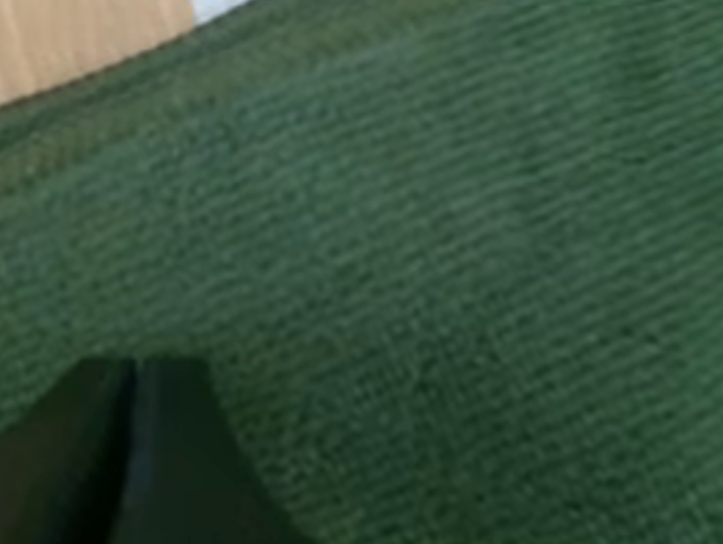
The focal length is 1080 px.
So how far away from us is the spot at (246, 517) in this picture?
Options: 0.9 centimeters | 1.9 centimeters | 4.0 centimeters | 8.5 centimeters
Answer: 8.5 centimeters
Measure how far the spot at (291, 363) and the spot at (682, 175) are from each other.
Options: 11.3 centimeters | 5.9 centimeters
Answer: 5.9 centimeters
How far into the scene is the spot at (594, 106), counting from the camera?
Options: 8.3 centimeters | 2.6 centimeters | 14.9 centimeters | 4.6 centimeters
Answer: 14.9 centimeters
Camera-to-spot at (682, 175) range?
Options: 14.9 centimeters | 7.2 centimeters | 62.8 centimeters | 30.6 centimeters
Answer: 14.9 centimeters
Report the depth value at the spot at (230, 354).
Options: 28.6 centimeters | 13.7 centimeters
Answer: 13.7 centimeters
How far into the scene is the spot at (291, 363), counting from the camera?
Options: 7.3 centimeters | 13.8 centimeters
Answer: 13.8 centimeters
